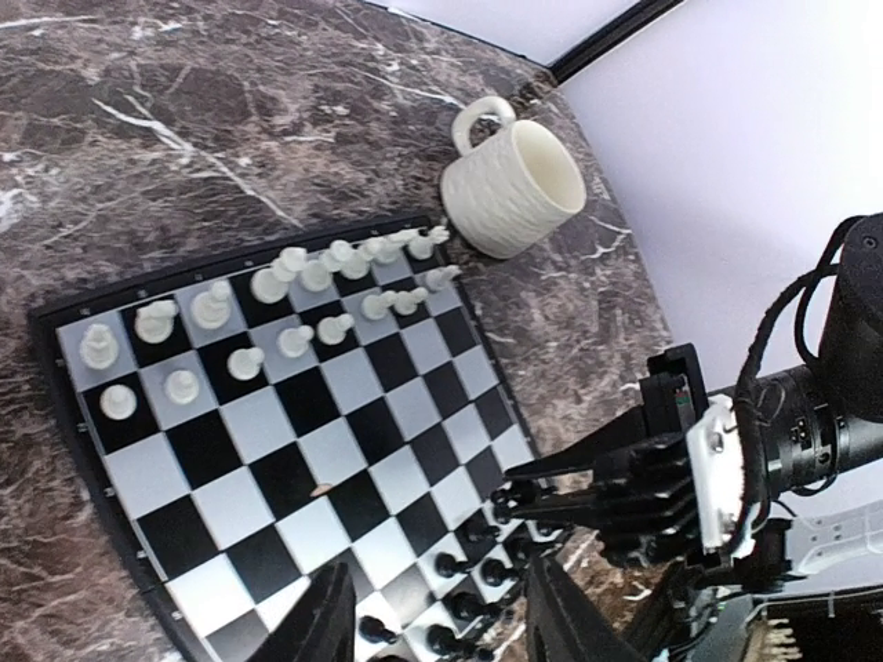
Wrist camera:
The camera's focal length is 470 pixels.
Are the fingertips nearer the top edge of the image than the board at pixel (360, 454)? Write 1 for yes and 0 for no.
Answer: 0
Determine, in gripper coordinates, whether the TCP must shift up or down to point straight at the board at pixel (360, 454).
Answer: down
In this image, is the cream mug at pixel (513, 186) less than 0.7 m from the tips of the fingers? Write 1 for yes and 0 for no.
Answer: 1
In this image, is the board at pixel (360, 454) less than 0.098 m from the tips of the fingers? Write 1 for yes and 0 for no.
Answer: 0
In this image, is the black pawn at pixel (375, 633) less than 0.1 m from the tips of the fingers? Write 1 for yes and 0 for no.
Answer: 0
